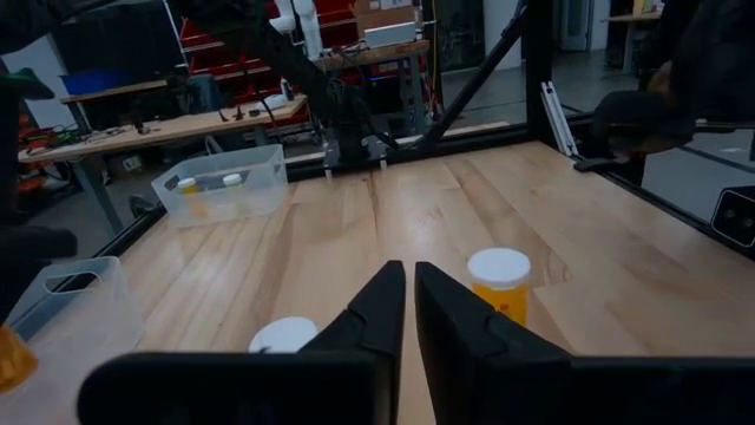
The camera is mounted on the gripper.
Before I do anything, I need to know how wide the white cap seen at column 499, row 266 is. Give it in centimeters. Somewhere near 4.4 centimeters.
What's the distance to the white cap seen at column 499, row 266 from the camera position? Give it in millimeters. That's 285 millimeters.
